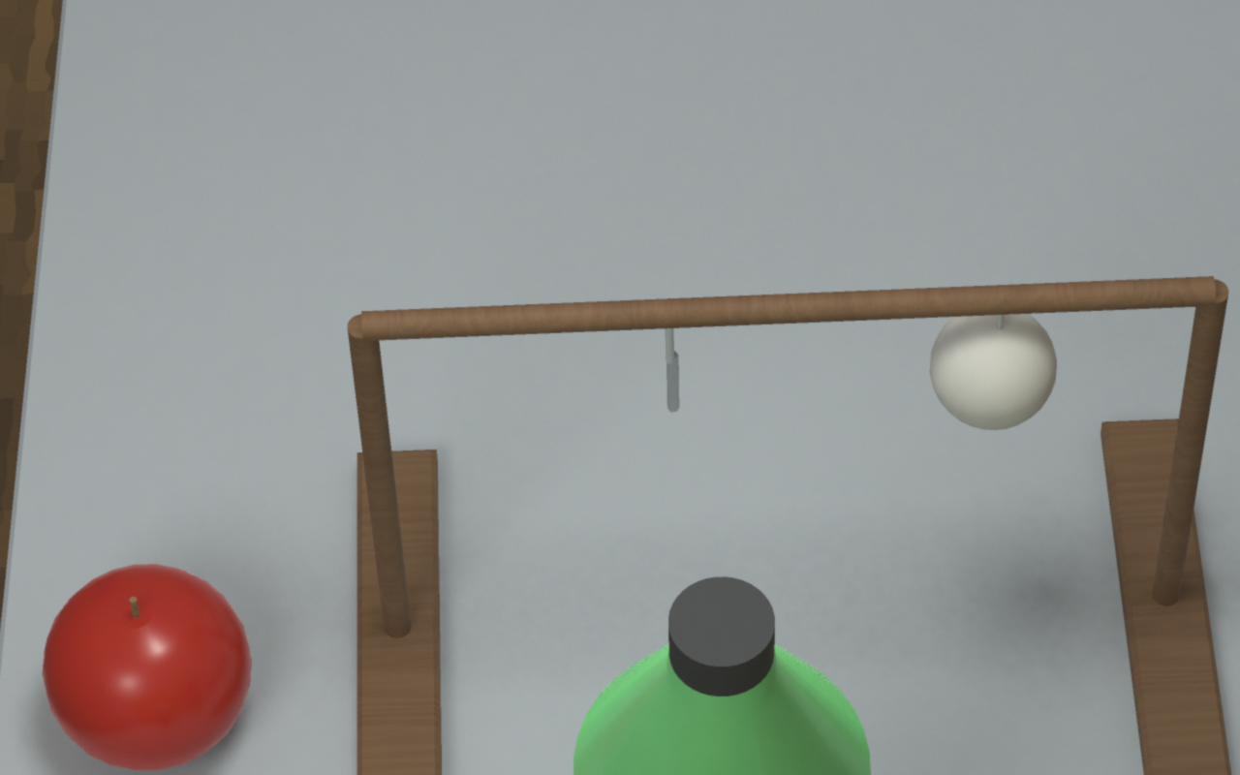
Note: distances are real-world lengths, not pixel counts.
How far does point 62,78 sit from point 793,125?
0.979 feet

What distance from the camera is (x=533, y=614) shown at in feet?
5.055

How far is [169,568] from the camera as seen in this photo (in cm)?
148.7

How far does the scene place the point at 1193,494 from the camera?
1467 mm

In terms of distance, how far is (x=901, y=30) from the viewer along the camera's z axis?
1704 mm

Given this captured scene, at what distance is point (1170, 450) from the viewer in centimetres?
156.3

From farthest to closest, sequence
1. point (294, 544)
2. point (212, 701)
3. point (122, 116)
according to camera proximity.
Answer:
point (122, 116) → point (294, 544) → point (212, 701)

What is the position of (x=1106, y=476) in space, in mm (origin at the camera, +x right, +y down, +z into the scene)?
(183, 33, 1566)

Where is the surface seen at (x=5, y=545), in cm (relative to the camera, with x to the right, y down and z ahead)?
(-34.7, 8.9, 235.0)

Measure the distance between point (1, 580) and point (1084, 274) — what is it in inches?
35.30

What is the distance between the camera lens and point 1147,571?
1.532 meters

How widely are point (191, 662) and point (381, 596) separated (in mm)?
80

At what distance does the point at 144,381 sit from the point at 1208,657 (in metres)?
0.420

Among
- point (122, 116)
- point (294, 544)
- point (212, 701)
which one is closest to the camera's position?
point (212, 701)

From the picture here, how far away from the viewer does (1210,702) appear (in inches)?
58.99

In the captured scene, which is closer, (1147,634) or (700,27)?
(1147,634)

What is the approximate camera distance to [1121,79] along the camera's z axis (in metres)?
1.686

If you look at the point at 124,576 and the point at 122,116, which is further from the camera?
the point at 122,116

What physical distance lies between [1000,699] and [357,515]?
24.8 centimetres

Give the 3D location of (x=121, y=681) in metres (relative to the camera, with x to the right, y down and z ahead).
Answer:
(-0.174, 0.103, 1.454)

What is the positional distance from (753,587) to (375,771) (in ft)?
1.140

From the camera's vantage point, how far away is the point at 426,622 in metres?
1.525
